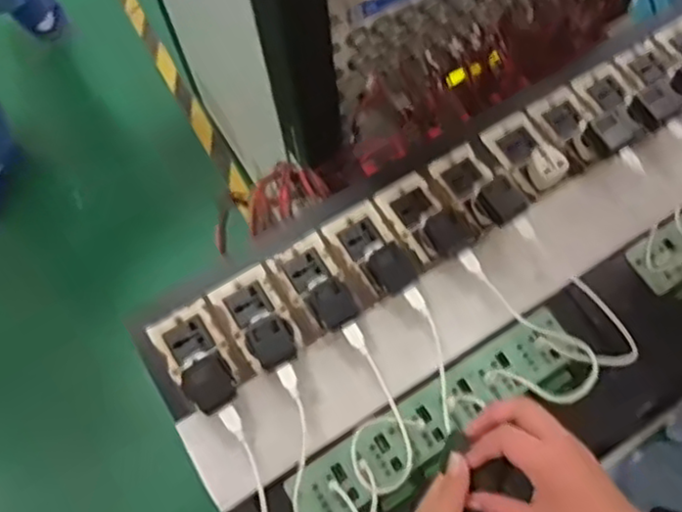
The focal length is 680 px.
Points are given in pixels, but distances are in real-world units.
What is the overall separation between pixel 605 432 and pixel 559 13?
21.92 inches

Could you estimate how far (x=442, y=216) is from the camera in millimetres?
694

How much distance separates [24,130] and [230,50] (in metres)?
0.858

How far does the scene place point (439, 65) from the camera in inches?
34.10

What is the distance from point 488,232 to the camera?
0.732m

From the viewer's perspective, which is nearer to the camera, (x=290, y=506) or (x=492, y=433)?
(x=492, y=433)

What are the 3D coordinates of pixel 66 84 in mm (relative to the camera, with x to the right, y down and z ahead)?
(-716, -451, 1875)

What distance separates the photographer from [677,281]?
0.709 metres

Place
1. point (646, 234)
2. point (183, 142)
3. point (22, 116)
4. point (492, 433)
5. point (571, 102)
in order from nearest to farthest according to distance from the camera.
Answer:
point (492, 433) → point (646, 234) → point (571, 102) → point (183, 142) → point (22, 116)

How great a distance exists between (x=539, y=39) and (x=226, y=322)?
0.563m

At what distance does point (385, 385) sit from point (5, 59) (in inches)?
63.83

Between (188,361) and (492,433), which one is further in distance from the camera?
(188,361)

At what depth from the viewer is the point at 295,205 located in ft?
2.663

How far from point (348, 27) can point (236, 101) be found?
24.78 inches

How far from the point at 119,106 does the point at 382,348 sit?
1.386 m

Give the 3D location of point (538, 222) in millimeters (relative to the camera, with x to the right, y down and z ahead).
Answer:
(233, -39, 786)

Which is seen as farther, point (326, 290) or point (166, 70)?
point (166, 70)

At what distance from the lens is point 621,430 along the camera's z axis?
83.5 centimetres

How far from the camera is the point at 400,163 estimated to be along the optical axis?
2.836ft

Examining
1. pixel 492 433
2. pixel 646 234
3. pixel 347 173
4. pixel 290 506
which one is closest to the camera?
pixel 492 433

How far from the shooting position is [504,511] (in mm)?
465

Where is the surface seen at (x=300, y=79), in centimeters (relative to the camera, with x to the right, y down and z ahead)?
(-4.3, -19.3, 75.4)

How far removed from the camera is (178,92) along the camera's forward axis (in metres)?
1.792
